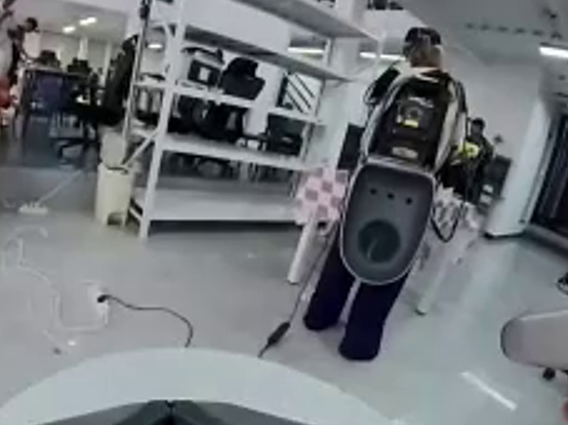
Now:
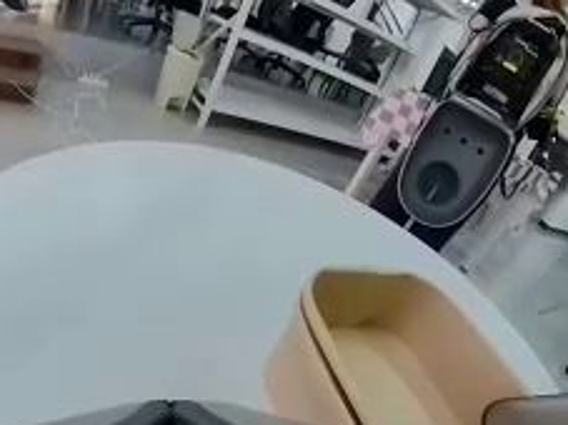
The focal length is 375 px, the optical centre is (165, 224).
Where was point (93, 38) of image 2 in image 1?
[27, 169]
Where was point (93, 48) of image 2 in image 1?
[28, 179]
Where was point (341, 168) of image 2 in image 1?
[283, 245]
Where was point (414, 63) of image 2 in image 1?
[328, 132]
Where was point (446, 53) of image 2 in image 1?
[352, 127]
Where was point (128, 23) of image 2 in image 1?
[59, 145]
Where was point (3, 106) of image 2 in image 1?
out of view
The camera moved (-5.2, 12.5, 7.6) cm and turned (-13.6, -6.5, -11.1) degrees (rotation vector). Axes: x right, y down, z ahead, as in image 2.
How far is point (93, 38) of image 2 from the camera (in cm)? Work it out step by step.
Same point in image 1: (27, 169)
Lens distortion: too large to triangulate
Depth ≈ 238.8 cm
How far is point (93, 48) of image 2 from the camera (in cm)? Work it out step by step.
Same point in image 1: (28, 179)
Lens distortion: too large to triangulate
Depth ≈ 241.0 cm
